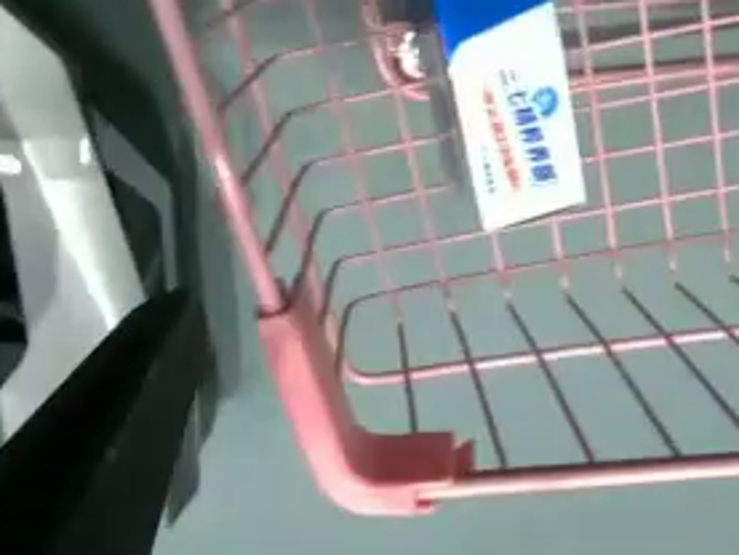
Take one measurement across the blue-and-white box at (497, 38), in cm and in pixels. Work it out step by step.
True size: about 3.9 cm
Edge pixels: (440, 50), (558, 27)
Size in the image = sqrt((558 - 440)^2 + (50 - 27)^2) = 120 px
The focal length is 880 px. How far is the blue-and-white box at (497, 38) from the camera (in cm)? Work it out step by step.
Distance = focal length * true size / size in the image = 880 * 3.9 / 120 = 28.6 cm
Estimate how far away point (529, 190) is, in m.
0.308
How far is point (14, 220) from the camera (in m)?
0.757
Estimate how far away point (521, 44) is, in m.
0.283
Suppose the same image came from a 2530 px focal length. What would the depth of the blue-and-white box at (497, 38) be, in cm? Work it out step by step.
Distance = focal length * true size / size in the image = 2530 * 3.9 / 120 = 82.2 cm
